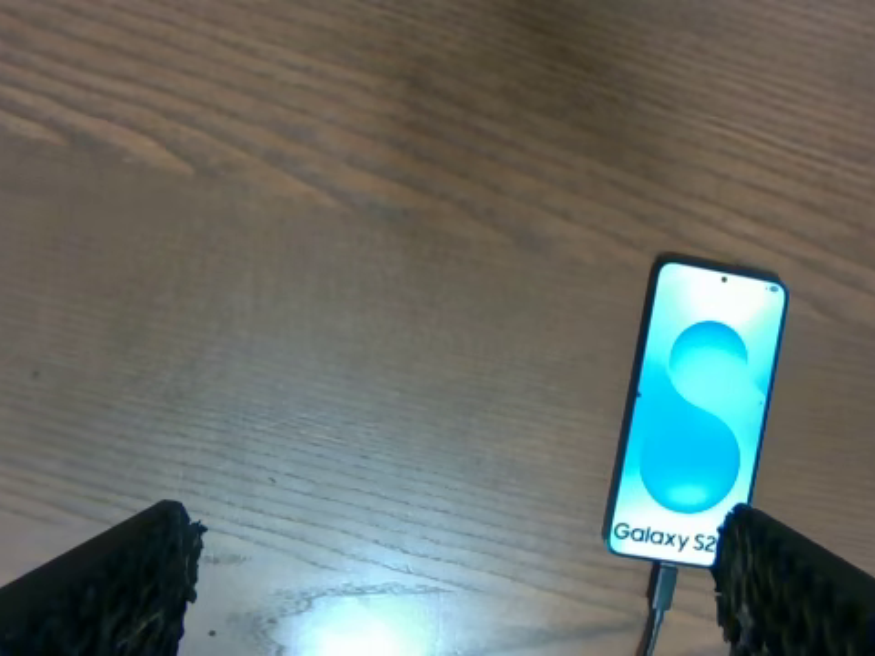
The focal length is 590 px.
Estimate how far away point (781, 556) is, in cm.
7.7
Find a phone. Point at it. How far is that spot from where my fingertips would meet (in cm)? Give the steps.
Where the fingertips would meet: pixel (455, 538), depth ≈ 9.5 cm
Phone: pixel (715, 303), depth ≈ 30.8 cm
Forward = object depth - fingertip depth = 30.8 - 9.5 = 21.3 cm
Right of the fingertips ≈ 13.3 cm
Down from the fingertips ≈ -4.7 cm
Total distance = √(forward² + right² + down²) = √(21.3² + 13.3² + (-4.7)²) = 25.5 cm
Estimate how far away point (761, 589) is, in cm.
8.2
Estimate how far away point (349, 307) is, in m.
0.29
